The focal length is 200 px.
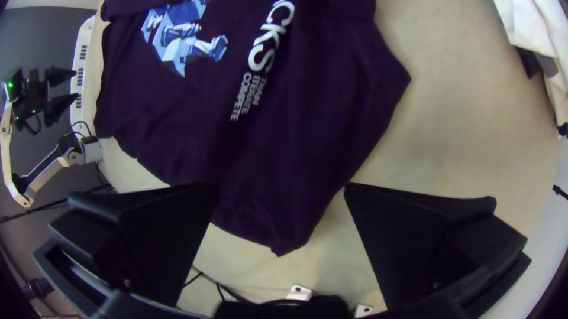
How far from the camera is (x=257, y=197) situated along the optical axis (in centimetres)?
18.5

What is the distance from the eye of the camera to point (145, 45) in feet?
0.812

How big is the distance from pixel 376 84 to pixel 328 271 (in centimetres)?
20.2

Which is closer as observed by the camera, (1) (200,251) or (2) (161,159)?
(2) (161,159)

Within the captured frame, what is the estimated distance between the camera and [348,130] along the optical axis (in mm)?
150

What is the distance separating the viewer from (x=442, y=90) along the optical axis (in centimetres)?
12.7

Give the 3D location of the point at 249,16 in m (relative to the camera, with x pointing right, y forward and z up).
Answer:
(-0.034, 0.173, 0.117)

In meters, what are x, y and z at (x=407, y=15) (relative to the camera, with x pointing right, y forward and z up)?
(0.104, 0.126, 0.102)

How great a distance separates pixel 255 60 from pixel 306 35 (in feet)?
0.153

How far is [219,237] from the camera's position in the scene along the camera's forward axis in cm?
24.4

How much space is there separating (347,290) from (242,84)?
0.851 feet

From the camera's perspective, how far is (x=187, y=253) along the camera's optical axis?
0.068 meters

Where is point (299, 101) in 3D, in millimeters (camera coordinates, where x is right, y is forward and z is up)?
(11, 151, 26)

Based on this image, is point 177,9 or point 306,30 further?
point 177,9

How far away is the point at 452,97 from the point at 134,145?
416mm

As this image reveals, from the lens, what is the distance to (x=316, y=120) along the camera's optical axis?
0.151 m

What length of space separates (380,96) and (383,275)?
0.405 feet

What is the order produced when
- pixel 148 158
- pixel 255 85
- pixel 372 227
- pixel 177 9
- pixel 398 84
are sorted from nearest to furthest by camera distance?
pixel 372 227 < pixel 398 84 < pixel 255 85 < pixel 177 9 < pixel 148 158

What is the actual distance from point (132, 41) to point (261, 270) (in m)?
0.432

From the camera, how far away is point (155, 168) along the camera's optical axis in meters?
0.245

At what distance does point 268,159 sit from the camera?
7.13 inches

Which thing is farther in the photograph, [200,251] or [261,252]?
[200,251]

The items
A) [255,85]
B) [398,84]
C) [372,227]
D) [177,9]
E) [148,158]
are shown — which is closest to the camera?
[372,227]
